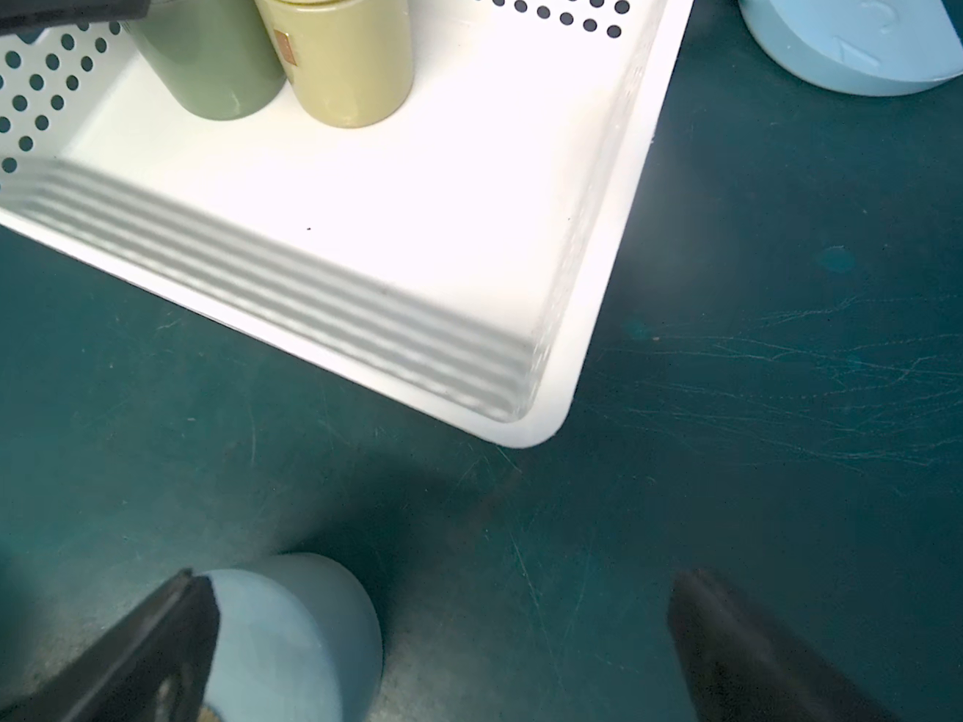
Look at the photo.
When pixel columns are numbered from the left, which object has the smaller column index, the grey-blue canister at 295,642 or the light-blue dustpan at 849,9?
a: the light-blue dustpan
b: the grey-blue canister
b
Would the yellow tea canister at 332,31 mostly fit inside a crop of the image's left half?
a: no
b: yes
b
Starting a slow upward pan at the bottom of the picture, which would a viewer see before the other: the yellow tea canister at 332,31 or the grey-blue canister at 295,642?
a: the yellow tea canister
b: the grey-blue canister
b
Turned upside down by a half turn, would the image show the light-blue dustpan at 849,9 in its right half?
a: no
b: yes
a
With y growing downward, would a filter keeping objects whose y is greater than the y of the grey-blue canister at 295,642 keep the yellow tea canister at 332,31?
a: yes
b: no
b
